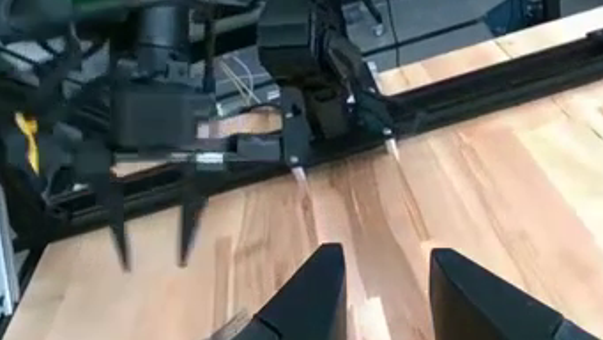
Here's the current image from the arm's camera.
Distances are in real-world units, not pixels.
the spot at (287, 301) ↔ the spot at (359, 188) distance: 513 mm
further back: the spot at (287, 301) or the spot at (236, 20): The spot at (236, 20)
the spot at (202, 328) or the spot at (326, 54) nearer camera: The spot at (202, 328)
